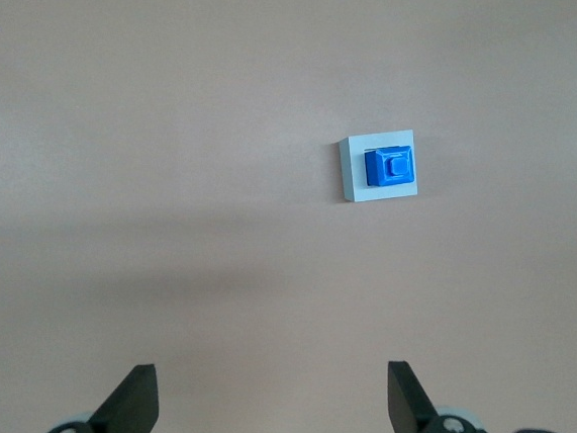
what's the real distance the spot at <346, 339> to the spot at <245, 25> roughly 51.2 cm
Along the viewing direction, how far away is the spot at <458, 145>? About 61.1 cm from the camera.
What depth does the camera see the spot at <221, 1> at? Somewhere near 58.4 cm.
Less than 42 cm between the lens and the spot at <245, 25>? No
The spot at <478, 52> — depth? Approximately 60.1 cm.
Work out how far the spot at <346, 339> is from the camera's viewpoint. I'd say 62.7 cm.
